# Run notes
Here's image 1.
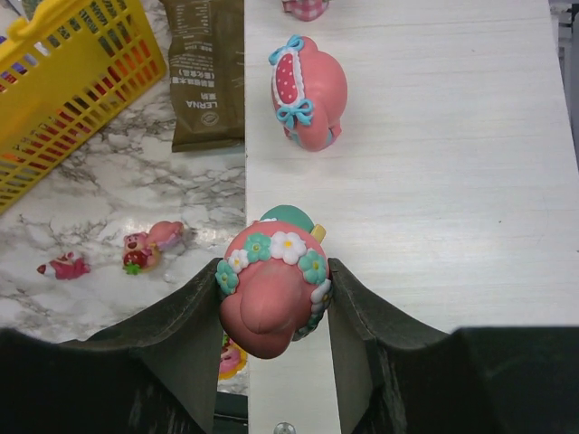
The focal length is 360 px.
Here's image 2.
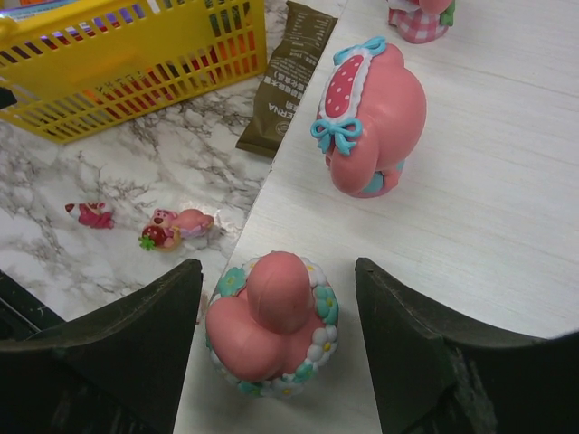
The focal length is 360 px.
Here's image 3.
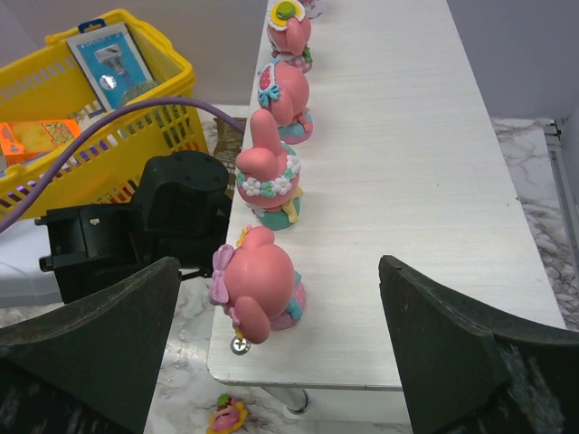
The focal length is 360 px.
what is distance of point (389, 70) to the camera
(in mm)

approx. 327 millimetres

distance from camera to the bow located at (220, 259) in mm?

approx. 178 millimetres

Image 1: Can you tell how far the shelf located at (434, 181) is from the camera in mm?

approx. 211 millimetres

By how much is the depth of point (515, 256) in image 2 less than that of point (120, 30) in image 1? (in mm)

316 millimetres

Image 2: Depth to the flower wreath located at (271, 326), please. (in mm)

approx. 89 millimetres

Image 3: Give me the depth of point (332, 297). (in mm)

approx. 216 millimetres

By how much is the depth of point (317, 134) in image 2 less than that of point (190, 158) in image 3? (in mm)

198 millimetres

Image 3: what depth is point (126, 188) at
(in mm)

approx. 642 millimetres

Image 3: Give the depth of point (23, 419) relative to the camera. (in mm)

approx. 66 millimetres

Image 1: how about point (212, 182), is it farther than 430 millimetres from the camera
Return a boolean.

true

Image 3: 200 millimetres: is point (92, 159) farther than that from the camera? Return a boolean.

true

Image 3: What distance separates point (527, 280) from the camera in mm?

approx. 206 millimetres

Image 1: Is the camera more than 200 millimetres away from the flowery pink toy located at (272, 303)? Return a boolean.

false

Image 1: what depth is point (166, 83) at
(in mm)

approx. 610 millimetres

